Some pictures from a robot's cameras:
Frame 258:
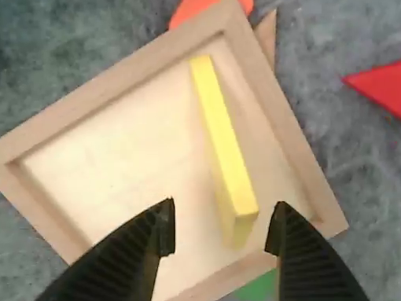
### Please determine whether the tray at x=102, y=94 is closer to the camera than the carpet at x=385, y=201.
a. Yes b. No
a.

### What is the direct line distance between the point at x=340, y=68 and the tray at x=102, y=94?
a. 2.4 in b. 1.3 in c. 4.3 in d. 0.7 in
c.

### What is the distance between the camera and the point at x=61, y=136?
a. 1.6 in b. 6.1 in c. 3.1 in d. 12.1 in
b.

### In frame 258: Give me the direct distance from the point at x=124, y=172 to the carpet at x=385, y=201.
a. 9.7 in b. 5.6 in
b.

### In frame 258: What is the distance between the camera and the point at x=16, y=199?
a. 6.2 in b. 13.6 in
a.

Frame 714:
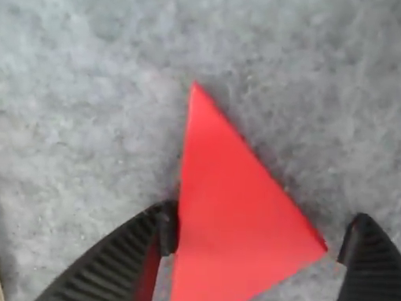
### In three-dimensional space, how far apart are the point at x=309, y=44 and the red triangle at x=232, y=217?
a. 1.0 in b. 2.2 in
b.

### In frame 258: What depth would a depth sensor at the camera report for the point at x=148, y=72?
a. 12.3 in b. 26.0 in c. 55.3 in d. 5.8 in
d.

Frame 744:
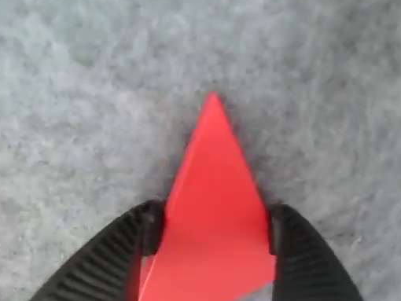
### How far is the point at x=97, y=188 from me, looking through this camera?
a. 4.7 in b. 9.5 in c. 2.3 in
a.

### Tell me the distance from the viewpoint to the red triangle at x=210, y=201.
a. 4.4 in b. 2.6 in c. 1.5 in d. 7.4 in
a.

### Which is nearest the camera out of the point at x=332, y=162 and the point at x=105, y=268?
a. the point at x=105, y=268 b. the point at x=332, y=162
a.

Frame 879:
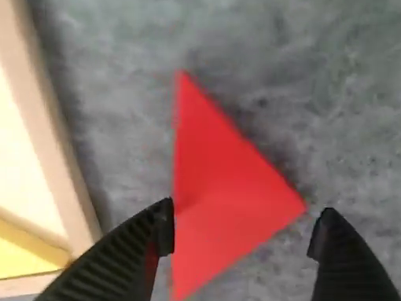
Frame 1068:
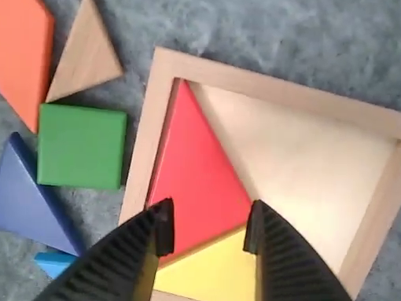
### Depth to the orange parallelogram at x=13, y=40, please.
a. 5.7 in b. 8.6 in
a.

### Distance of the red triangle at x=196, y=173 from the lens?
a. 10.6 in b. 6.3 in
b.

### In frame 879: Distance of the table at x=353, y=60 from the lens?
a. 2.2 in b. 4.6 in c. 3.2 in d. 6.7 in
b.

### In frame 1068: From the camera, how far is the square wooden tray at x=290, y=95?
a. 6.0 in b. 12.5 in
a.

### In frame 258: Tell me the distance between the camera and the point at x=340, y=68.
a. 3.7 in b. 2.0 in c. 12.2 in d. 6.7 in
d.

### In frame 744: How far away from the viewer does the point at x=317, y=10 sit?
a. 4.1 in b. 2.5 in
a.

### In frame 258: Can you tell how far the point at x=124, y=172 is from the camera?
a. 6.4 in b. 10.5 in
a.

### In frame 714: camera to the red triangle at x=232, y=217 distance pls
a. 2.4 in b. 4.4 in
b.

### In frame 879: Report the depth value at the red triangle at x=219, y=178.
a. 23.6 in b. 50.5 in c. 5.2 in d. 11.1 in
c.

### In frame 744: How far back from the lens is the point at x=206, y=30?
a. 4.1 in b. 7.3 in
a.

